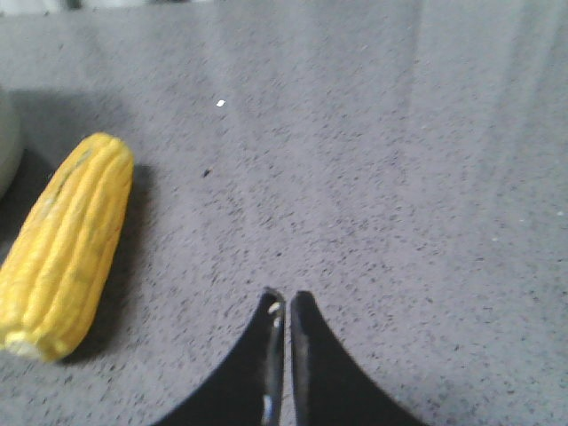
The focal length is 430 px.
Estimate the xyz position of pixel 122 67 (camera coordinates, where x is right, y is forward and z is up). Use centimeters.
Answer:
(-17.1, 45.4, 14.1)

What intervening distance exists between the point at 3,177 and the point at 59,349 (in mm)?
140

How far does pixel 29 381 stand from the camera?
0.728ft

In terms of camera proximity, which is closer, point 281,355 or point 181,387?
point 281,355

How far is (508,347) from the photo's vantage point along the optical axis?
0.219 meters

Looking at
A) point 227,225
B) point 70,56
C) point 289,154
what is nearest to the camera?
point 227,225

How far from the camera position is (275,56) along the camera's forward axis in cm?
45.1

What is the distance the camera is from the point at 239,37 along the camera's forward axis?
0.487 meters

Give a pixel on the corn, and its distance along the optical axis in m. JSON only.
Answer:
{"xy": [67, 244], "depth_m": 0.226}

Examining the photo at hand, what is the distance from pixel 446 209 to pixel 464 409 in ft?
0.417

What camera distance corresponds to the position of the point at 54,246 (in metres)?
0.224

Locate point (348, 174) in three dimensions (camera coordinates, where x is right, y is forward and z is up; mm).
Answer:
(44, 316, 21)

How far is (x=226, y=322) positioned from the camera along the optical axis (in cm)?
23.9

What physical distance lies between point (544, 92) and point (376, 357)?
0.290 metres

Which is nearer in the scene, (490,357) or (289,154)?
(490,357)

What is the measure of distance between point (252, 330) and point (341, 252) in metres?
0.180

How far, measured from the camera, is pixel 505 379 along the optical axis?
0.208 metres

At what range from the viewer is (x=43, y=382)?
221 millimetres
